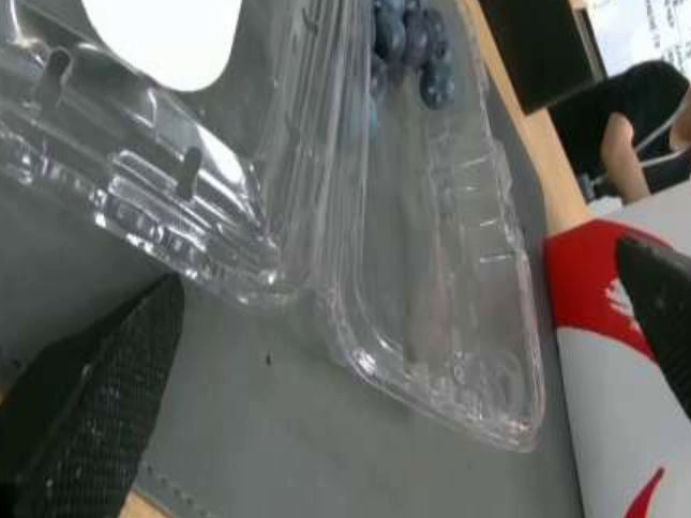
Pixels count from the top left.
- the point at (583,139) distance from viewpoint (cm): 170.6
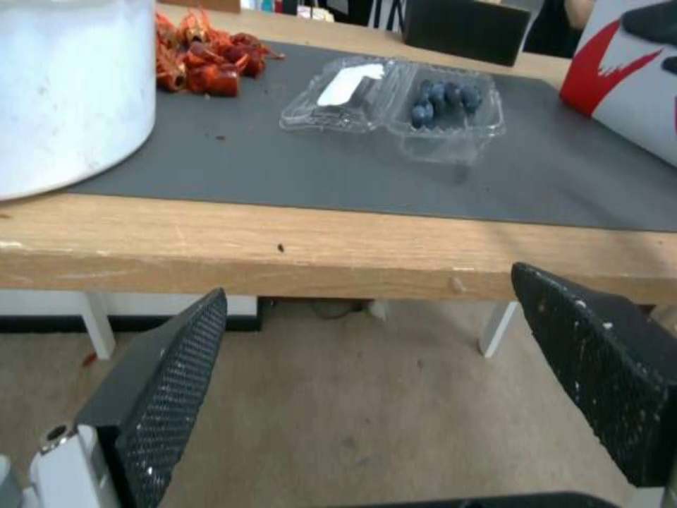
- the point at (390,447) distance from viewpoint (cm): 96.2
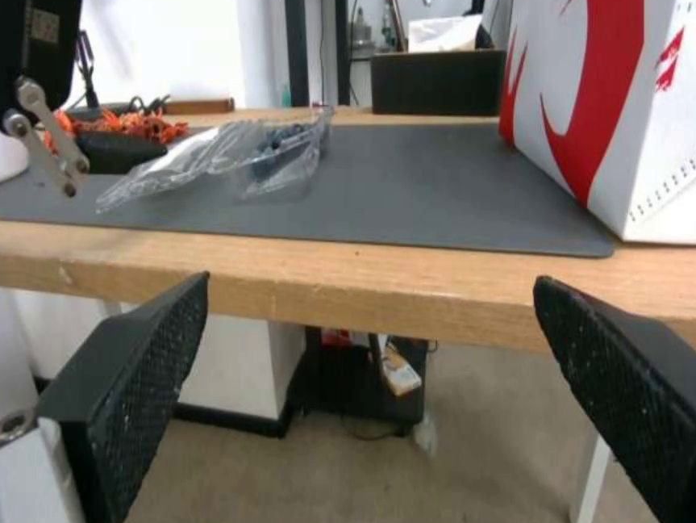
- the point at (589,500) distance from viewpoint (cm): 91.2
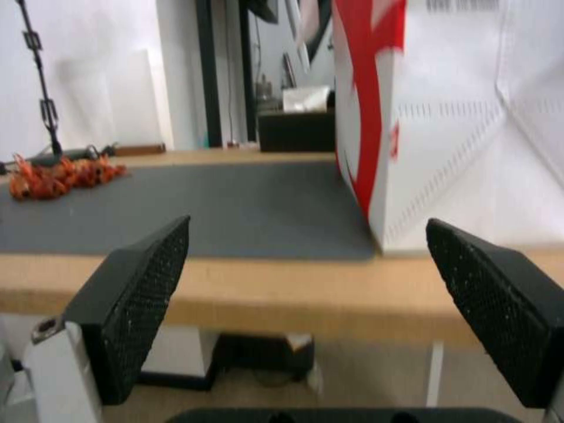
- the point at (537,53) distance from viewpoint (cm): 22.2
